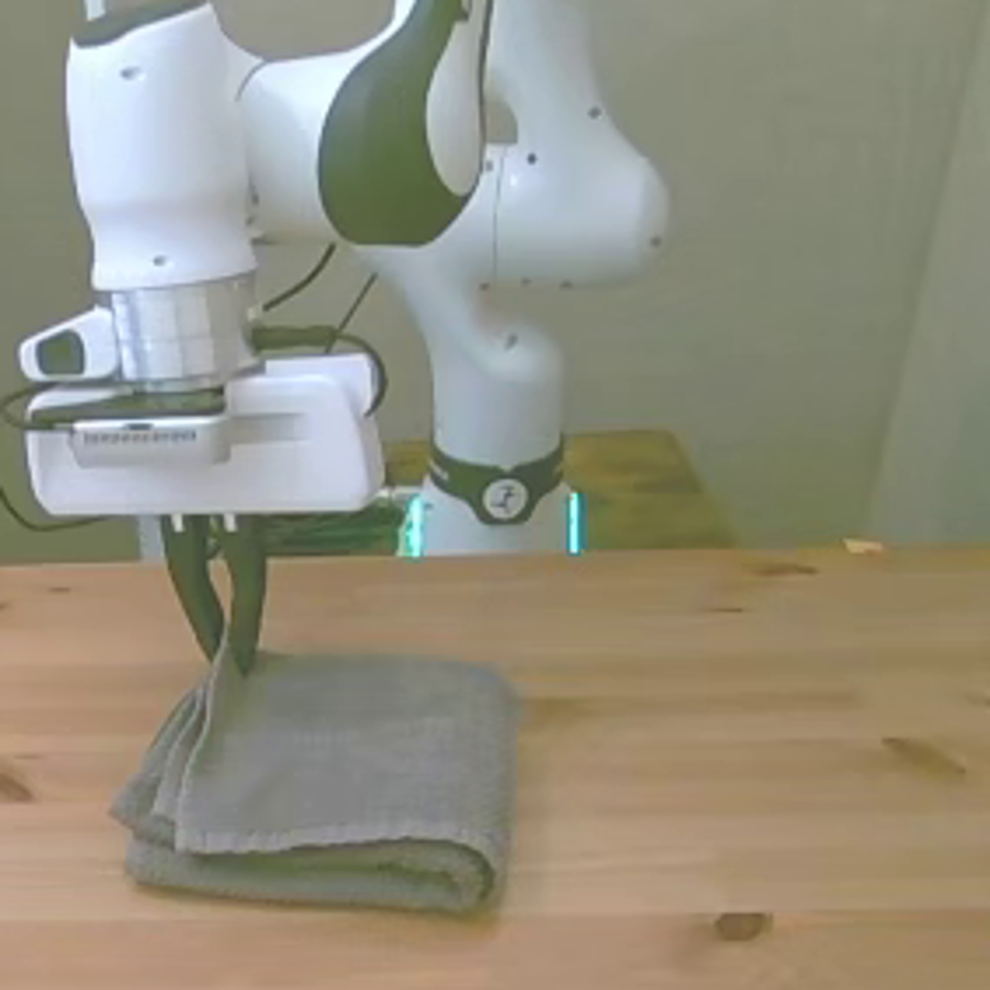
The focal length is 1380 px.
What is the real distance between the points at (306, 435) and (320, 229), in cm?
11.1
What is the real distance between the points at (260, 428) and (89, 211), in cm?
13.8
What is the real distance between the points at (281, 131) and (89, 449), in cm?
19.6
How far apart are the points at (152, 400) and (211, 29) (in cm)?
18.1
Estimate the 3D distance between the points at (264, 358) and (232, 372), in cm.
1.9
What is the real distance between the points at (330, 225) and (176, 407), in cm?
12.4
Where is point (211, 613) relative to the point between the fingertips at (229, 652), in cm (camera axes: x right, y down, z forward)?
-1.0, -2.2, -0.4
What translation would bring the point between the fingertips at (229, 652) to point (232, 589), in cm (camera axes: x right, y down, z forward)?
0.3, -3.5, -3.1
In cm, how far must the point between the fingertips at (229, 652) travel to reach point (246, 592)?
4.8
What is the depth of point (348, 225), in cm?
71.3
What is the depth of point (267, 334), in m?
0.72
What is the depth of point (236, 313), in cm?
70.2
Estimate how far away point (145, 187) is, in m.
0.67
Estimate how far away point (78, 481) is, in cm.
77.4
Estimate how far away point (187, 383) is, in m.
0.72
